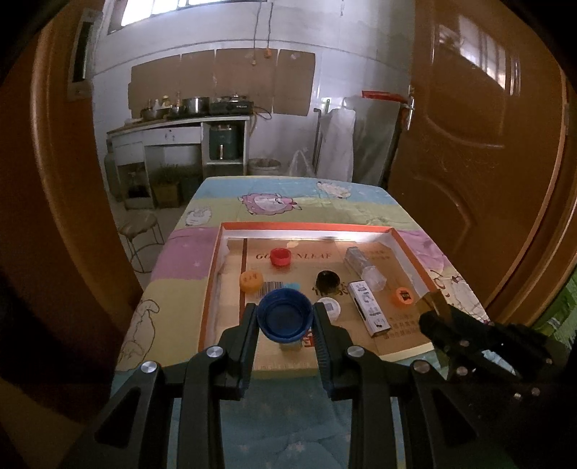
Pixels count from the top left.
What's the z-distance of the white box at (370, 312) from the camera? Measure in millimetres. 240
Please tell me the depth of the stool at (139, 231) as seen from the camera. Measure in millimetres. 966
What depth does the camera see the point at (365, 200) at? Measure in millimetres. 537
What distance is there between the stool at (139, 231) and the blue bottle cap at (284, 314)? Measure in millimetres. 1151
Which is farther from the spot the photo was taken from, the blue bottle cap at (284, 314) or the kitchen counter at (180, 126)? kitchen counter
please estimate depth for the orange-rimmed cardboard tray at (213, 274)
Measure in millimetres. 257
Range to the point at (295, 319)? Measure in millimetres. 116
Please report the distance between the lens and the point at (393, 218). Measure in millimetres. 474
